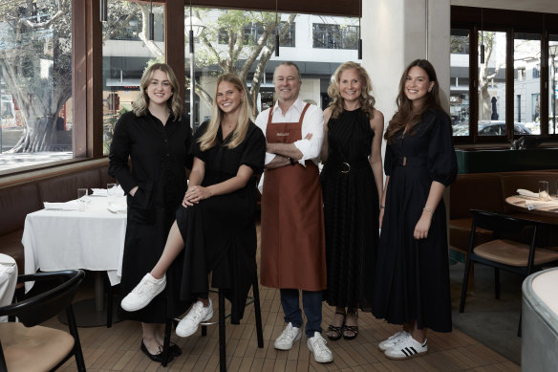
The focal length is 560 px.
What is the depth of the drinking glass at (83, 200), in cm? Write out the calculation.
Edge pixels: (82, 188), (83, 210)
Real size: about 15.7 cm
Size in pixels = sqrt((83 - 82)^2 + (210 - 188)^2) = 22 px
Distance = focal length * real size / size in pixels = 560 * 15.7 / 22 = 399.6 cm
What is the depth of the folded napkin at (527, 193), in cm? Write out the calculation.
Edge pixels: (516, 190), (539, 196)
Real size: about 19.7 cm
Size in pixels = sqrt((539 - 516)^2 + (196 - 190)^2) = 24 px
Distance = focal length * real size / size in pixels = 560 * 19.7 / 24 = 459.7 cm
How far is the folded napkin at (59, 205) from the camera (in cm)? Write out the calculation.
Edge pixels: (43, 206), (79, 205)
Real size: about 25.3 cm
Size in pixels = sqrt((79 - 43)^2 + (206 - 205)^2) = 36 px
Distance = focal length * real size / size in pixels = 560 * 25.3 / 36 = 393.6 cm
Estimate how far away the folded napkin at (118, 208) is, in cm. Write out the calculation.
Edge pixels: (107, 207), (126, 209)
Real size: about 13.5 cm
Size in pixels = sqrt((126 - 107)^2 + (209 - 207)^2) = 19 px
Distance = focal length * real size / size in pixels = 560 * 13.5 / 19 = 397.9 cm
